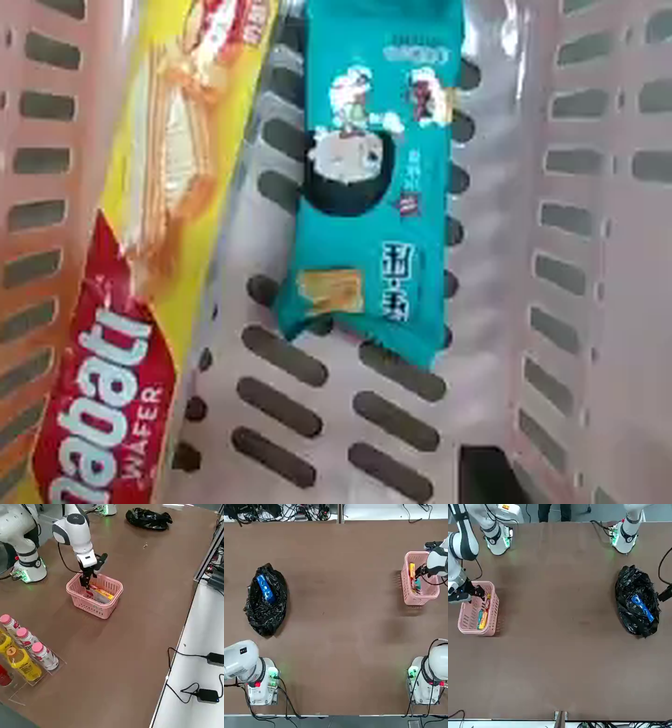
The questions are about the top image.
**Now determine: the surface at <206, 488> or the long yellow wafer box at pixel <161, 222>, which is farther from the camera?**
the surface at <206, 488>

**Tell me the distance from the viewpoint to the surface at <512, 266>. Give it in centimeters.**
around 29.6 centimeters

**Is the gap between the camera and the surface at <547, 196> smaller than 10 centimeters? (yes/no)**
no

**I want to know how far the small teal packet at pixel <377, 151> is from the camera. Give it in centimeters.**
around 25.8 centimeters

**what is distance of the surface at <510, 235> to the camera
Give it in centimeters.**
around 29.6 centimeters

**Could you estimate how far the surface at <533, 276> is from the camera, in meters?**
around 0.281 meters

